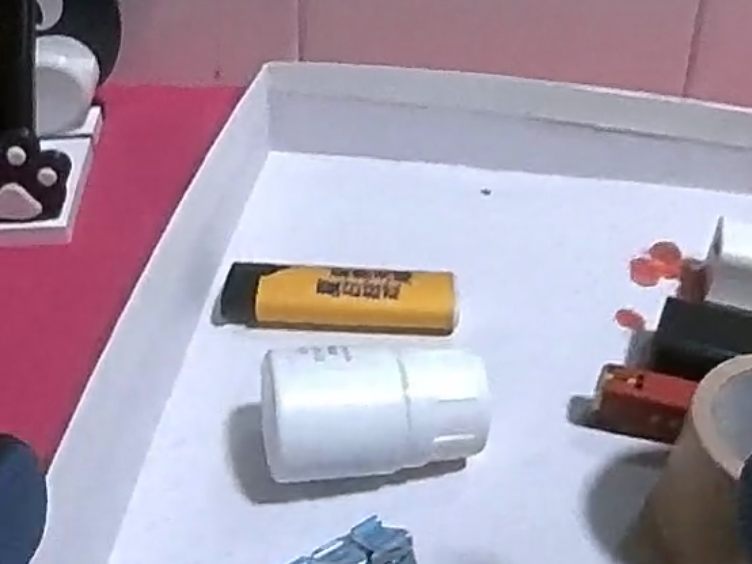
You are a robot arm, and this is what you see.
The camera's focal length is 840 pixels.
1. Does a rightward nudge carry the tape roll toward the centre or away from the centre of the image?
away from the centre
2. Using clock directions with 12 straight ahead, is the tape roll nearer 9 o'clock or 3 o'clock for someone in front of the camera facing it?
9 o'clock
